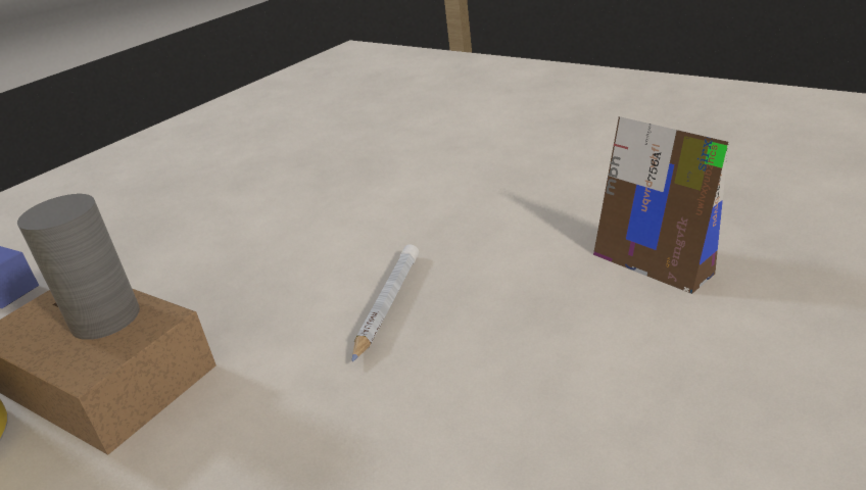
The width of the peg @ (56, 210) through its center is 33 mm.
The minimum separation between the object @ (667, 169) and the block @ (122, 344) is 216 mm.
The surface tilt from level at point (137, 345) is 1°.
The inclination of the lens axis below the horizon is 31°.
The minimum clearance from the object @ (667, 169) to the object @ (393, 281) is 102 mm.
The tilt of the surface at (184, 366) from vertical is 0°.
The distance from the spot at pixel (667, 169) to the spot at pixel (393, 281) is 157 mm.
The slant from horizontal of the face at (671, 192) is 73°.
